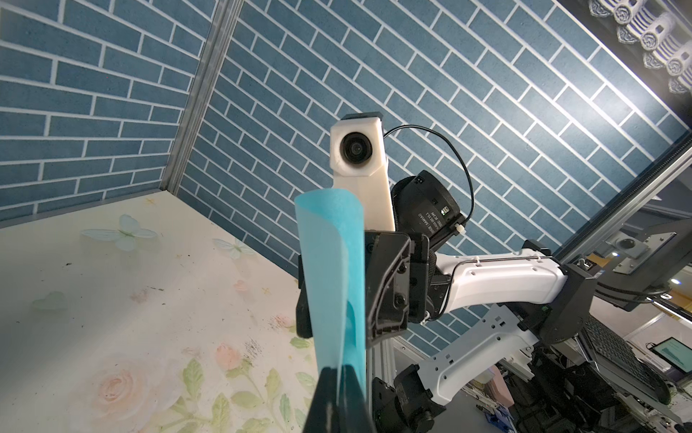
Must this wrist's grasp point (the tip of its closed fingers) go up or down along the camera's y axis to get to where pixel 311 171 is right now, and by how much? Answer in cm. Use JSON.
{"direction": "up", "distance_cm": 20.1}

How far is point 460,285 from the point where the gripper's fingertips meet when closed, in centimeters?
24.3

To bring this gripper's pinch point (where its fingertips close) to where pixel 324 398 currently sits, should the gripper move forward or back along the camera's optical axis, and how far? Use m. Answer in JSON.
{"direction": "back", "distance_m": 0.022}

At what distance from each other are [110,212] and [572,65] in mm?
1013

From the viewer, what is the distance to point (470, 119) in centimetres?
56.4

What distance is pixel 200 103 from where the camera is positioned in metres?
0.616

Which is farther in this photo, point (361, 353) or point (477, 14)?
point (477, 14)

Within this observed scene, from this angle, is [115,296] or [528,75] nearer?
[115,296]

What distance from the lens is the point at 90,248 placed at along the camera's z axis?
431 mm

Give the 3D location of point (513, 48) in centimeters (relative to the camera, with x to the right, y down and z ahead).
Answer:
(37.1, -36.1, 51.1)

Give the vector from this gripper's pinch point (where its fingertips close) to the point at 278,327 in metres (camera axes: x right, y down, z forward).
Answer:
(-0.133, 0.148, 0.445)

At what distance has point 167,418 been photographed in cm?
32.1

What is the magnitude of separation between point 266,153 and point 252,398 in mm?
520

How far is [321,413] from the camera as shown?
6.9cm

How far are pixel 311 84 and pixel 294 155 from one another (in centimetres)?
16.4

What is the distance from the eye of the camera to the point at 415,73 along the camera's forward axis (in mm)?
550

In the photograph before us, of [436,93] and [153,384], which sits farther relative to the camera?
[436,93]

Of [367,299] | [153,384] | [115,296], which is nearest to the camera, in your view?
[367,299]

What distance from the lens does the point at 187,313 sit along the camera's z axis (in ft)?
1.461

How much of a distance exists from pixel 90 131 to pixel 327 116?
18.38 inches

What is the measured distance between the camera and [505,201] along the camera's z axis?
61.1cm

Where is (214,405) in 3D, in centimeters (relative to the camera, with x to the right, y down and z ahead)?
(-18.5, 24.2, 36.1)

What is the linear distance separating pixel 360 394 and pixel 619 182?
829 mm

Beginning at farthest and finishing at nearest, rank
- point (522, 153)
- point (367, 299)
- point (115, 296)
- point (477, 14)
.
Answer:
point (522, 153) → point (477, 14) → point (115, 296) → point (367, 299)

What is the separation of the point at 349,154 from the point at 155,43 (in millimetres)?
555

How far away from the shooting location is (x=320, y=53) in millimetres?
564

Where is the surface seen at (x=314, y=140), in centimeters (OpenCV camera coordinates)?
(-6.1, -21.9, 62.5)
